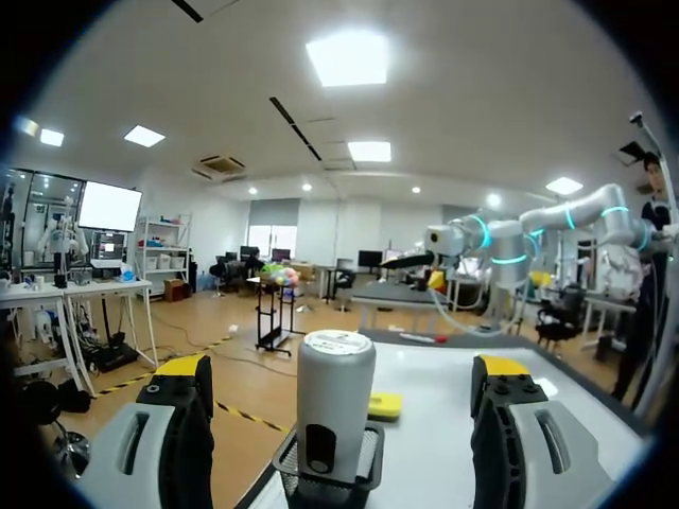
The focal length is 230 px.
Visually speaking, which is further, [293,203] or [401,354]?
[293,203]

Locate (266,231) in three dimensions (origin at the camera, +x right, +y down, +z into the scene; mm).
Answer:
(-1920, -752, 5276)

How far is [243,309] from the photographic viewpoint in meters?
3.610

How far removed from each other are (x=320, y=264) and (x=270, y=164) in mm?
2446

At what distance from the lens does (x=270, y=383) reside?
5.073ft

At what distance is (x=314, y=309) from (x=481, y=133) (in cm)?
398.4

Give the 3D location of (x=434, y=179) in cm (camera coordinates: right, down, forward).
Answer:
(165.1, -152.2, 371.7)

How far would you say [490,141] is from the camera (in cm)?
216.8

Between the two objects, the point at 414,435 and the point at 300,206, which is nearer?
the point at 414,435

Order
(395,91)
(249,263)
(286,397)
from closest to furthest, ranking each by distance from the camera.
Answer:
(286,397) < (395,91) < (249,263)

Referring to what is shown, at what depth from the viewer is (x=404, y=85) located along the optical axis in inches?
61.69

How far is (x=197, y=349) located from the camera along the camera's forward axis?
5.954 feet

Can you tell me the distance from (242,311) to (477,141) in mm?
4399

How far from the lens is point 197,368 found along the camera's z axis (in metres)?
0.074

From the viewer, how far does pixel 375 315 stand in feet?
9.212

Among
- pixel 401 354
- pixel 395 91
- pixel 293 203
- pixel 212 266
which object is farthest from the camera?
pixel 293 203

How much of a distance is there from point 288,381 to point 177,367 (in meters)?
1.863

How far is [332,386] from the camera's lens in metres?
0.111

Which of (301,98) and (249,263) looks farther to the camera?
(249,263)

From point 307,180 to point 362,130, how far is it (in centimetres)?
198.3

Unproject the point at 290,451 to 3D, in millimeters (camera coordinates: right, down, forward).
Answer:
(-42, 147, 124)

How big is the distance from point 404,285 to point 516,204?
408.5 cm

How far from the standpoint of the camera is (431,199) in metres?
4.629
